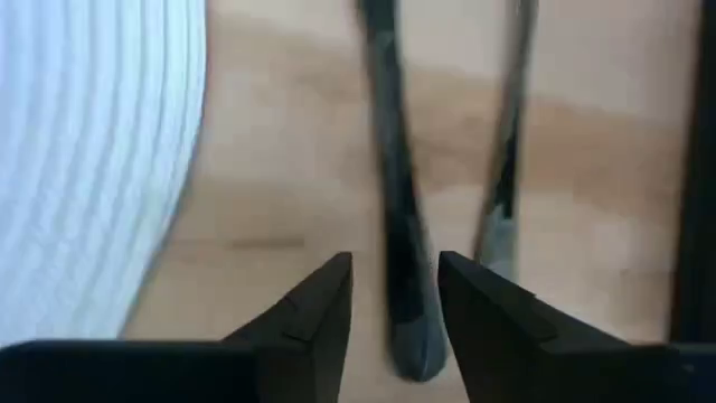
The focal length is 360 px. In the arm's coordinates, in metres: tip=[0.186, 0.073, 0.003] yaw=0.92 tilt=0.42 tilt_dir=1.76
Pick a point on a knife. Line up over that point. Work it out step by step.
Knife: at (394, 228)
Where the gripper would land: (376, 254)
Offset right in the picture ≈ 0.007 m
Offset up in the picture ≈ 0.009 m
Picture right, in the arm's axes = (cos(yaw), sin(yaw)) = (cos(0.92), sin(0.92)) = (0.606, 0.796)
Picture up, in the arm's axes = (-sin(yaw), cos(yaw)) = (-0.796, 0.606)
Move = offset right · picture right + offset up · picture up = 0.007 · (0.606, 0.796) + 0.009 · (-0.796, 0.606) = (-0.003, 0.011) m
Target = tip + move = (0.186, 0.073) + (-0.003, 0.011) = (0.183, 0.084) m
Length of the move = √((-0.003)² + 0.011²) = 0.011 m
Already lined up (within 0.02 m)? 0.011 < 0.02, so yes
